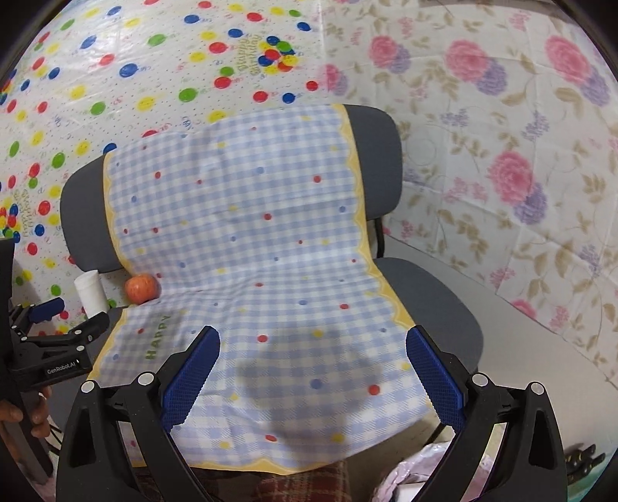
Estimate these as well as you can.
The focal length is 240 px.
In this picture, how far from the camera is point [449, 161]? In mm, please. 463 mm
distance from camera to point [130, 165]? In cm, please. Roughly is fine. 38 cm
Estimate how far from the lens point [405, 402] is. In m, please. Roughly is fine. 0.25 m
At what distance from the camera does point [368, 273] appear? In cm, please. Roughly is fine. 49 cm
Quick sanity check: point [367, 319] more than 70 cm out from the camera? no
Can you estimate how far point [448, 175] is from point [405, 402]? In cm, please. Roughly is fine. 50 cm
